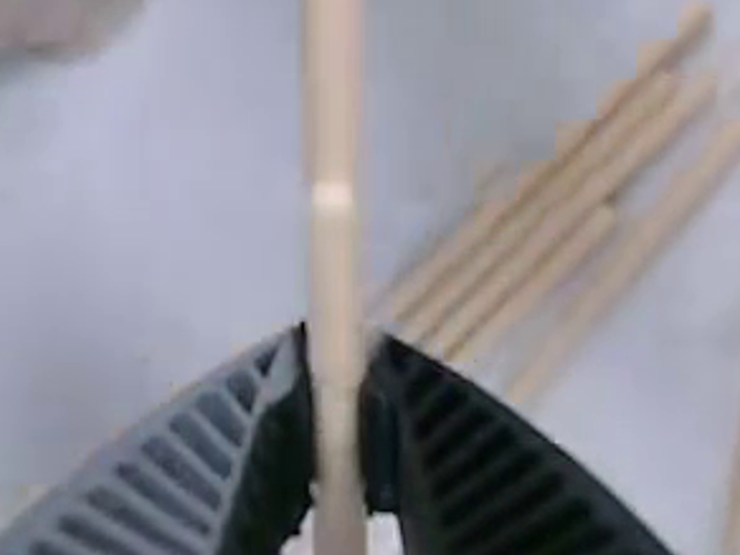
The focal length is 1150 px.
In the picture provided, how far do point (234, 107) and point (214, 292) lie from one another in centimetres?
4.1

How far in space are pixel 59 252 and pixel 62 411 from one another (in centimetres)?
3.8

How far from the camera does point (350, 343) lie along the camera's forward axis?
0.131m

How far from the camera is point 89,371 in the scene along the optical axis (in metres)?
0.259

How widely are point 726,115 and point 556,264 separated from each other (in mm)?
46

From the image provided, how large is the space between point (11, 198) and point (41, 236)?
0.010 metres

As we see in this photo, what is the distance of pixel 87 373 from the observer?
26.0cm

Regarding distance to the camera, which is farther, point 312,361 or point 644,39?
point 644,39

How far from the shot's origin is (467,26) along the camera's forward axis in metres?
0.219

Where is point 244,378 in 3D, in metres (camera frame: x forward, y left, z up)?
(0.125, 0.013, -0.011)

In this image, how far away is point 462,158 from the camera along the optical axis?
230 millimetres

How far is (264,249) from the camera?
0.796 ft

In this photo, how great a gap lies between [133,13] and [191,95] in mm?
20

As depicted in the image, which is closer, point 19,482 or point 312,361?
point 312,361

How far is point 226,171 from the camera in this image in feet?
0.778

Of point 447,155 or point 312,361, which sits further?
point 447,155

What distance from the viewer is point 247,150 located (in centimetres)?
23.5

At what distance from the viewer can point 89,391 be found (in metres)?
0.261

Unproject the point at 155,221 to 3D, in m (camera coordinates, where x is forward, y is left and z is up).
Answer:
(0.244, 0.045, 0.012)

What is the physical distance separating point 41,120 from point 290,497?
0.468 ft

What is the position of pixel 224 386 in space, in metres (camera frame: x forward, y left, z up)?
(0.122, 0.015, -0.011)
